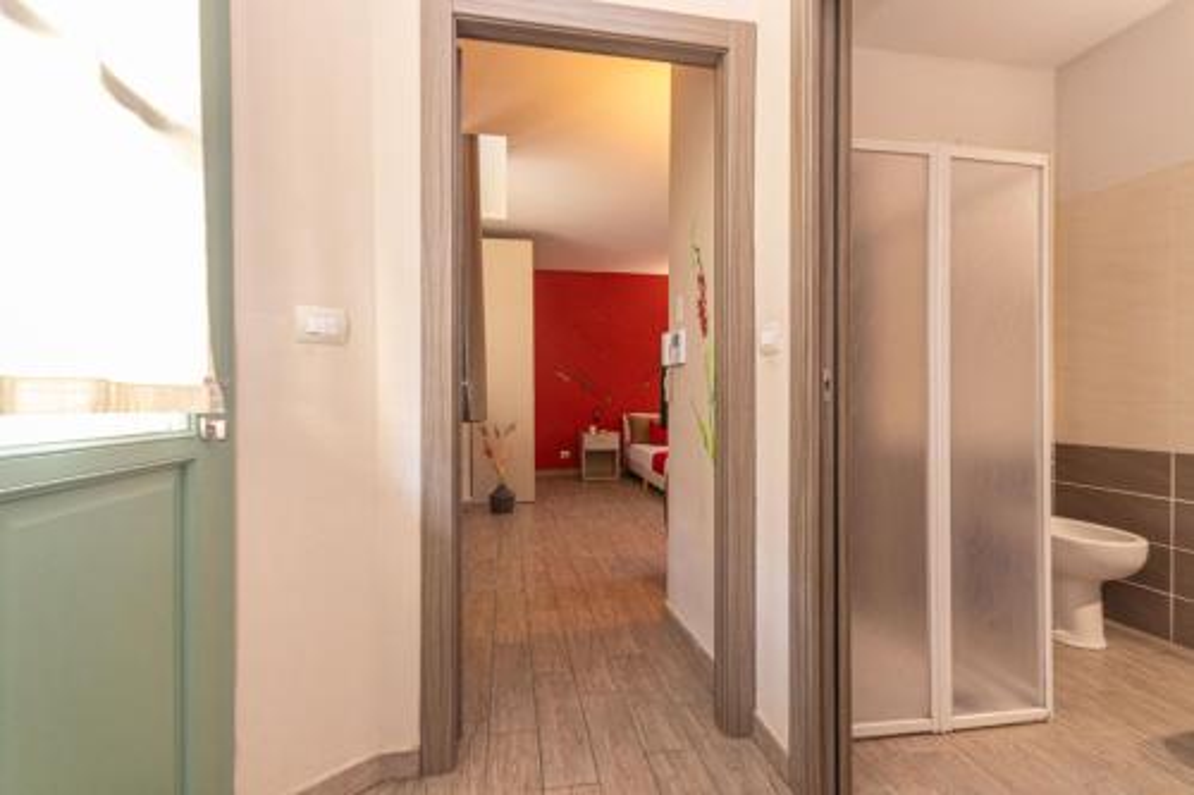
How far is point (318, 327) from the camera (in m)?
1.438
